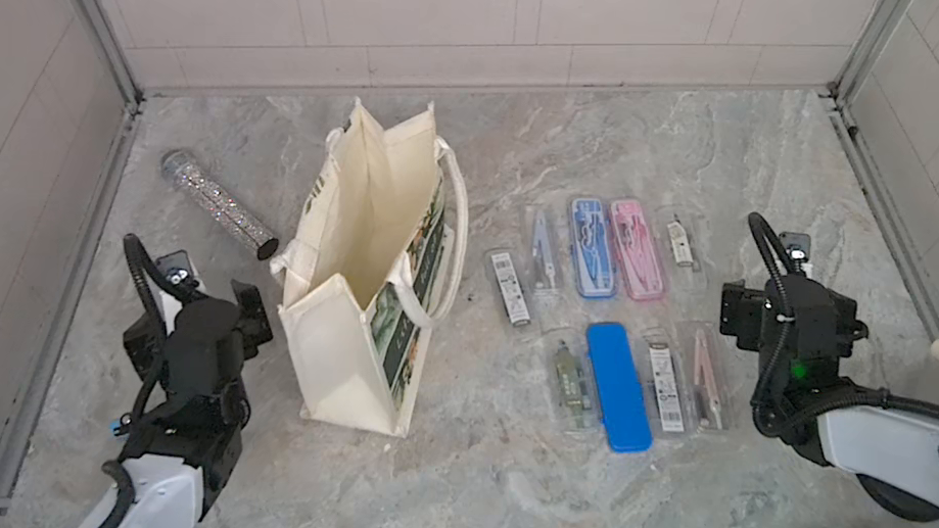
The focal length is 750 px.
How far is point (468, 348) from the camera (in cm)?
93.3
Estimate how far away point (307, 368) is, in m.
0.767
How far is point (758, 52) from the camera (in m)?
1.199
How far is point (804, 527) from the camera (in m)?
0.807
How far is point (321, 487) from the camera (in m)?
0.826
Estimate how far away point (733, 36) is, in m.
1.173
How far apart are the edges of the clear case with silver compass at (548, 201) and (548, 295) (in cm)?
13.9
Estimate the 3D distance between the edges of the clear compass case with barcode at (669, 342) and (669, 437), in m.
0.109
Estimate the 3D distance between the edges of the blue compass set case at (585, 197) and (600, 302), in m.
0.151
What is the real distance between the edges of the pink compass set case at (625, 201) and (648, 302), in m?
0.146
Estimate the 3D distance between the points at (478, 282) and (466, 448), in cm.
21.4
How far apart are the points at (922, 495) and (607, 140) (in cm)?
67.7
